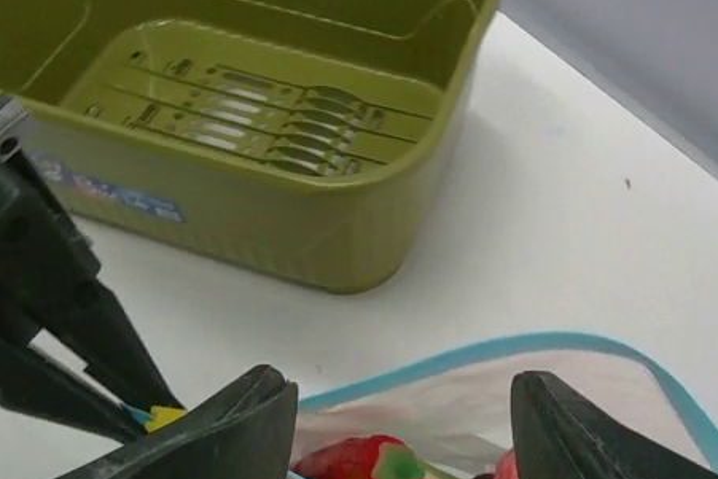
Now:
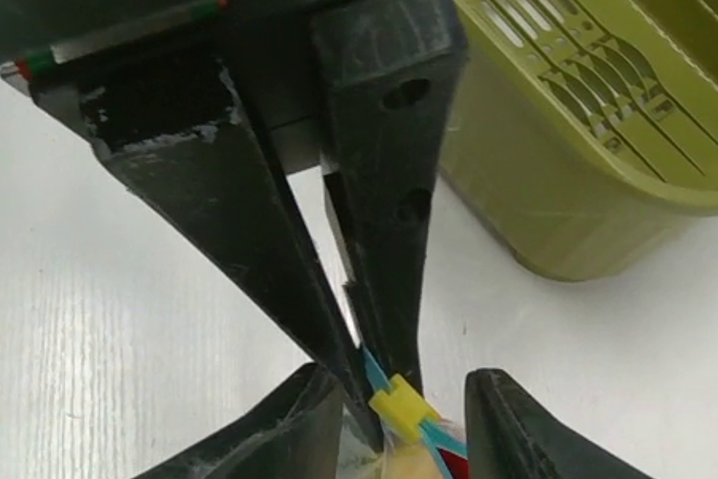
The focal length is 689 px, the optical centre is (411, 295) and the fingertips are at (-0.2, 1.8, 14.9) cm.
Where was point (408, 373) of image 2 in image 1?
[164, 401]
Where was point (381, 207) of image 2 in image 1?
[64, 306]
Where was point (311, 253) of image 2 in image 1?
[38, 358]
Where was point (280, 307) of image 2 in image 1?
[43, 406]
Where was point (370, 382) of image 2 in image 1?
[140, 423]
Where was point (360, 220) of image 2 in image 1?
[56, 321]
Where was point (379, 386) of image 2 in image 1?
[145, 421]
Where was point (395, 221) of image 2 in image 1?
[81, 310]
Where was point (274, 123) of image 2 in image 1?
out of view
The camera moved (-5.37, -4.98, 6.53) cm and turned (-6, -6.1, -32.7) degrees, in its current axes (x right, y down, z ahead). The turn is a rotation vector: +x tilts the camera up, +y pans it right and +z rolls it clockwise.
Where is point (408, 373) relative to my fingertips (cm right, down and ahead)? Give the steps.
In image 1: (164, 401)
Lens distortion: small
Corrected for the turn = (164, 401) rotated by (6, 6.1, 32.7) degrees = (243, 205)
Shift in y = 205 − 373 = -168 px
Pixels from centre = 205 − 295 = -90 px
Depth = (focal length × move down − pixels from centre × move ahead) ÷ shift = (689 × (-4.98) − (-90) × 6.53) ÷ (-168) = (-3431.22 − (-587.7)) ÷ (-168) = -2843.52 ÷ (-168) = 16.9 cm
Right of the camera = (x − centre x) × depth ÷ focal length = (408 − 411) × 16.9 ÷ 689 = -0.1 cm
Down from the camera = (y − centre y) × depth ÷ focal length = (373 − 295) × 16.9 ÷ 689 = 1.9 cm
Offset = (right, down, depth) − fingertips = (-0.1, 1.9, 16.9) − (-0.2, 1.8, 14.9) = (0.1, 0.1, 2.0) cm
Between the fingers? maybe
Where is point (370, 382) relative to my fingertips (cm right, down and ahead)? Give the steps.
In image 1: (140, 423)
Lens distortion: small
Corrected for the turn = (140, 423) rotated by (6, 6.1, 32.7) degrees = (213, 211)
Shift in y = 211 − 382 = -171 px
Pixels from centre = 211 − 295 = -84 px
Depth = (focal length × move down − pixels from centre × move ahead) ÷ shift = (689 × (-4.98) − (-84) × 6.53) ÷ (-171) = (-3431.22 − (-548.52)) ÷ (-171) = -2882.7 ÷ (-171) = 16.9 cm
Right of the camera = (x − centre x) × depth ÷ focal length = (370 − 411) × 16.9 ÷ 689 = -1.0 cm
Down from the camera = (y − centre y) × depth ÷ focal length = (382 − 295) × 16.9 ÷ 689 = 2.1 cm
Offset = (right, down, depth) − fingertips = (-1.0, 2.1, 16.9) − (-0.2, 1.8, 14.9) = (-0.8, 0.3, 2.0) cm
Between the fingers? maybe
